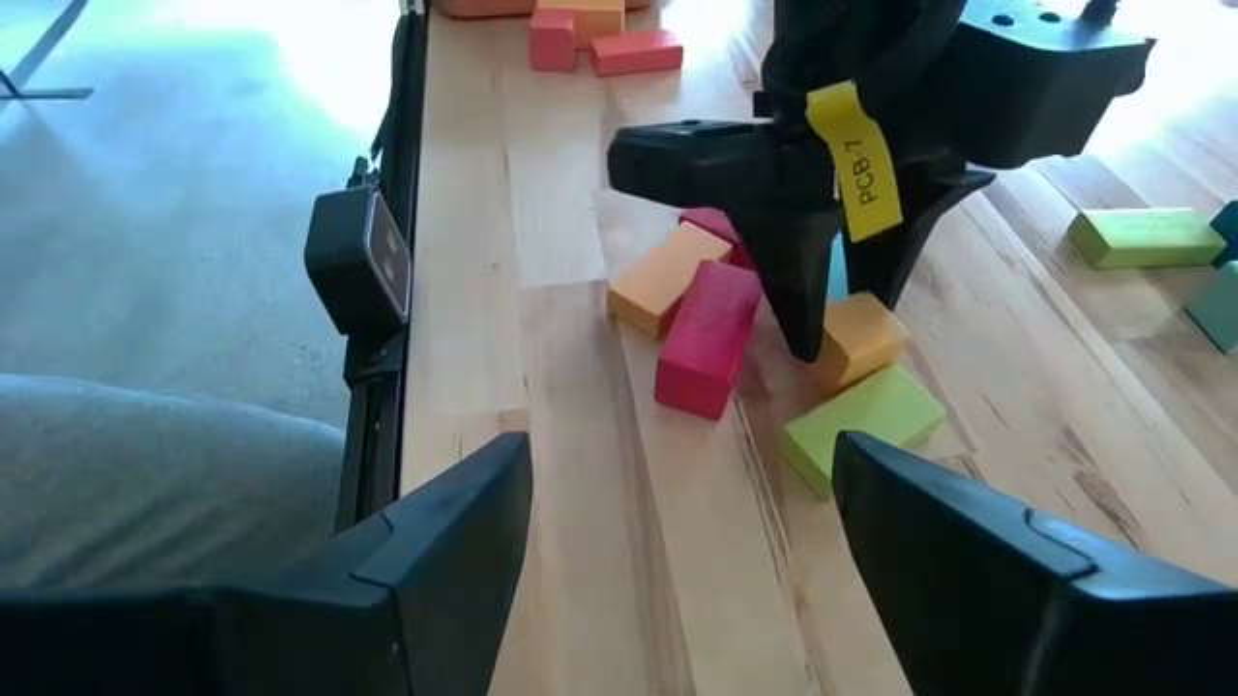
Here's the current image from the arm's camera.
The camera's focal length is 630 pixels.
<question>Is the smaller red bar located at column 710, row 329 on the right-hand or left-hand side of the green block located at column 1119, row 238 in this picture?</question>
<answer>Left</answer>
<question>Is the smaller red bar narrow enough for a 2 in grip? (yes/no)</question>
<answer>Yes</answer>
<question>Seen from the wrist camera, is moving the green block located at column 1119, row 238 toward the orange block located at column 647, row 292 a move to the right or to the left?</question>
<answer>Left</answer>
